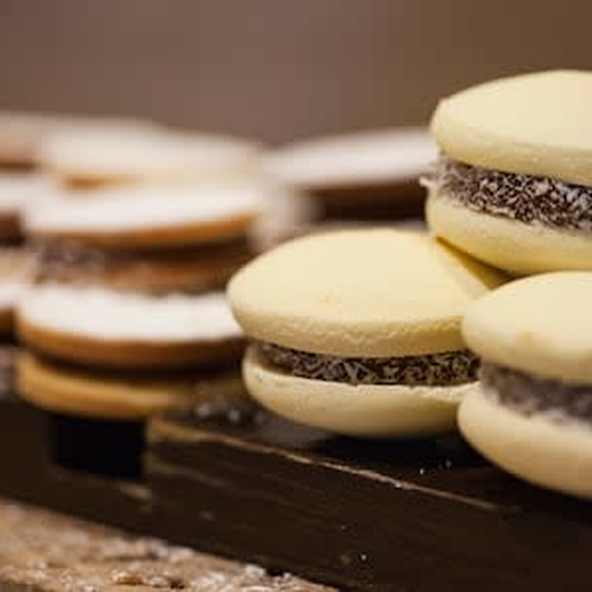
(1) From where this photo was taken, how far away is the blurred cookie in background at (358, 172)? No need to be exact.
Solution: 671 millimeters.
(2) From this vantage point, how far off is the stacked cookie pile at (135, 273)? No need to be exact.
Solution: 588 millimeters.
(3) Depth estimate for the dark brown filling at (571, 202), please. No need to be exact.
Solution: 478 millimeters.
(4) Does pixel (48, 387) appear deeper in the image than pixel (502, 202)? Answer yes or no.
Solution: Yes.
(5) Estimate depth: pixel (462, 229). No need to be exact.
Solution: 491 millimeters.
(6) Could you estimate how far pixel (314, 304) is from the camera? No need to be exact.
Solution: 488 millimeters.
